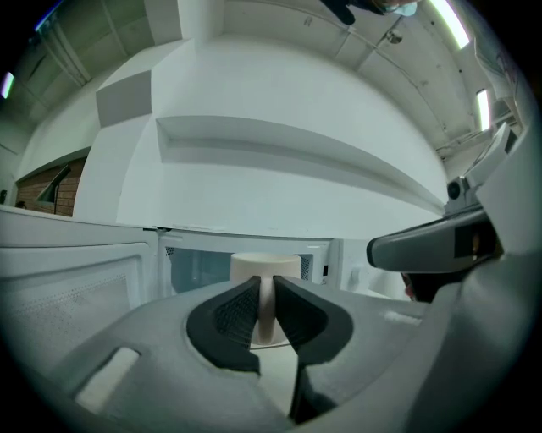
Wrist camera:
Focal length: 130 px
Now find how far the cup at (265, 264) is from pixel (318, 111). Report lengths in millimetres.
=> ~795 millimetres
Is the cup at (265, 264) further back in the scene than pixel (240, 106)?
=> No
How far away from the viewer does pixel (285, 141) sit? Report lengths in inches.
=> ~24.1 inches
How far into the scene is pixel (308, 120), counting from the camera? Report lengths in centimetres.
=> ~52.8 centimetres
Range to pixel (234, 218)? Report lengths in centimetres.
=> ~55.8 centimetres
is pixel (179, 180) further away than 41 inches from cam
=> No
